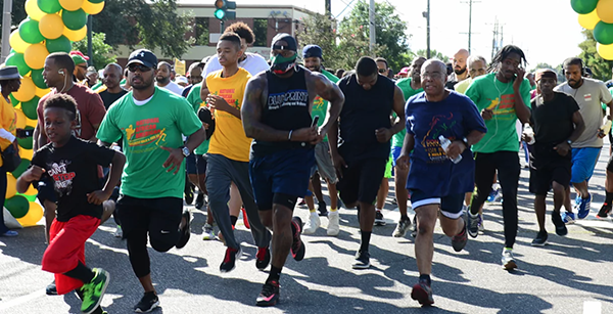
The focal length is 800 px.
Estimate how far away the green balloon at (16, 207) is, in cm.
917.2
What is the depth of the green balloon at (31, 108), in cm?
953.9
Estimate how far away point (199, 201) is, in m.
11.320
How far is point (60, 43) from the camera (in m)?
9.562
